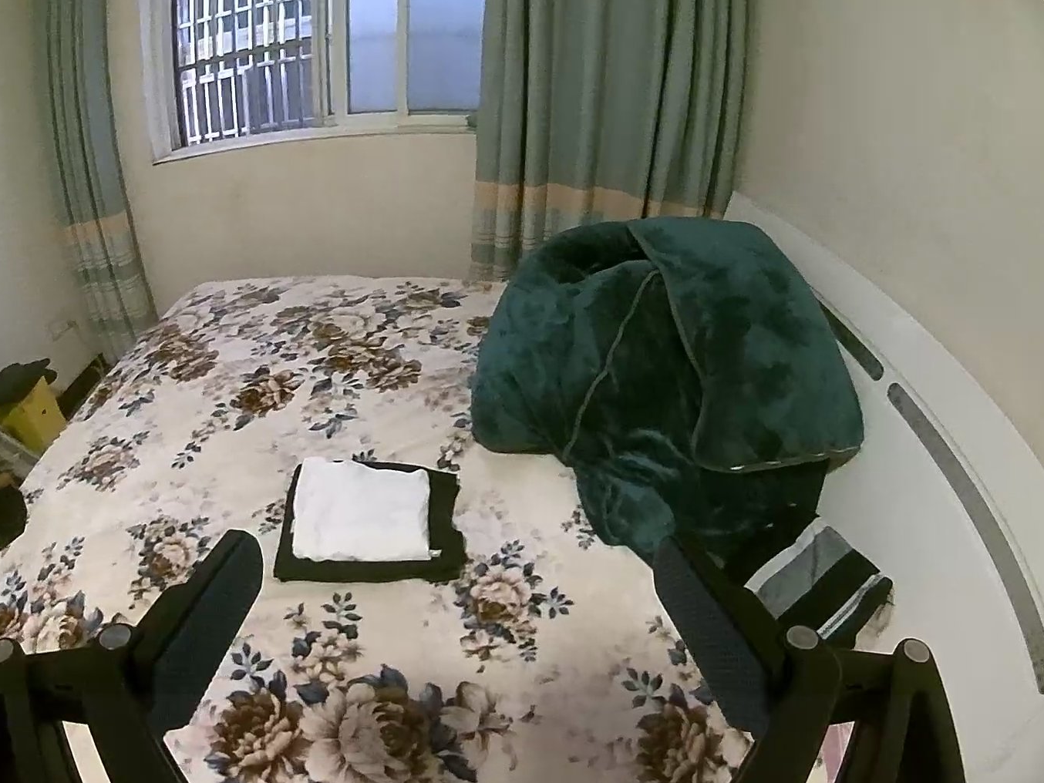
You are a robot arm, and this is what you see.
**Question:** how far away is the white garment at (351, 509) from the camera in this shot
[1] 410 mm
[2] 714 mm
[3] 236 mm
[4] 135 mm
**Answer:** 2

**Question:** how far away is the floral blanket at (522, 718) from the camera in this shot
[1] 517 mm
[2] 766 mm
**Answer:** 1

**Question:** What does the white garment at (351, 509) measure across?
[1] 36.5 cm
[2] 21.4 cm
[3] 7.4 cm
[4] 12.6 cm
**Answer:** 2

